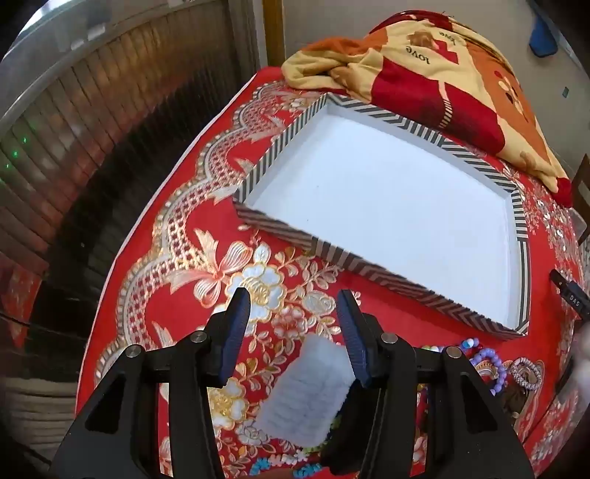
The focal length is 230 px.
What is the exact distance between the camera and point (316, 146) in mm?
249

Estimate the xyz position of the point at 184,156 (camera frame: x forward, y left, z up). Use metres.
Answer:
(0.278, 0.151, 0.119)

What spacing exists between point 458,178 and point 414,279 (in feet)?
0.556

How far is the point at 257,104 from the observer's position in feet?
1.070

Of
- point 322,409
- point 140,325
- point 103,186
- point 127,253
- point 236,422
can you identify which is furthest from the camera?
point 103,186

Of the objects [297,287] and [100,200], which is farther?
[100,200]

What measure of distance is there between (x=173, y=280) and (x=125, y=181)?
0.757 ft

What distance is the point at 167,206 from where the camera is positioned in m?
0.235

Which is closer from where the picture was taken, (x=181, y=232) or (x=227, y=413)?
(x=227, y=413)

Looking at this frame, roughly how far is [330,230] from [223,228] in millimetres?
105

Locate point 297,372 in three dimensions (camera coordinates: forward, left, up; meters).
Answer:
(0.129, -0.003, -0.084)

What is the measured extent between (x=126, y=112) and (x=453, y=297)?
0.489 m

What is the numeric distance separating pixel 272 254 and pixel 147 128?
0.323m

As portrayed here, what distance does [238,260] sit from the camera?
204 millimetres

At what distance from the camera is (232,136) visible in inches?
11.27

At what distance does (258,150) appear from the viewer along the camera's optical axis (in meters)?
0.270

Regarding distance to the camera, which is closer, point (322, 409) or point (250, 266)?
point (322, 409)

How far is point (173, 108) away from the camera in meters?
0.336

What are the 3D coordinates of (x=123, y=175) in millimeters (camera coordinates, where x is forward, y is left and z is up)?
(283, 273, 108)

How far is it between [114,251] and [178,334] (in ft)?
0.810

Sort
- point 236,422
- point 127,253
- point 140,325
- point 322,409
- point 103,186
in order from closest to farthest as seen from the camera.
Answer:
point 322,409, point 236,422, point 140,325, point 127,253, point 103,186

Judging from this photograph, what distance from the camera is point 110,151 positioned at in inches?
9.47

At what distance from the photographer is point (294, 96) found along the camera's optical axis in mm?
335
